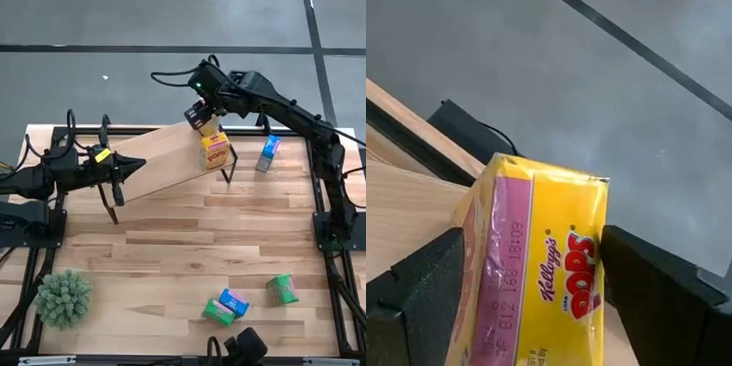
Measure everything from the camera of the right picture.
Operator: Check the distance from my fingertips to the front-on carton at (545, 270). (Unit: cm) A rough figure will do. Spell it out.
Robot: One centimetre.
